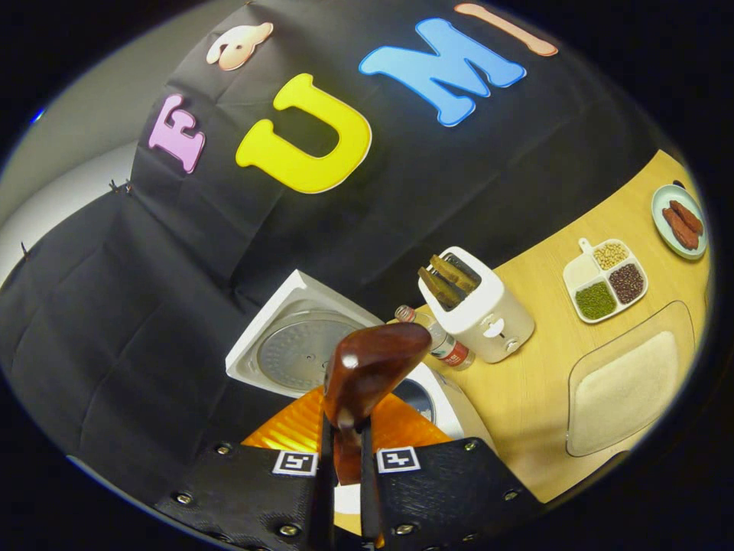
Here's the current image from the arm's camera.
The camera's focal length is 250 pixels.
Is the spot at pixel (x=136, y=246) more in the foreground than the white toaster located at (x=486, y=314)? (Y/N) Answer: N
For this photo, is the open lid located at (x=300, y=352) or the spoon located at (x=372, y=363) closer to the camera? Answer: the spoon
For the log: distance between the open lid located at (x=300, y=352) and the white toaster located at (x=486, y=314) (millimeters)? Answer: 277 mm
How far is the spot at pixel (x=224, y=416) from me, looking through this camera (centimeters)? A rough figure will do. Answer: 83 cm
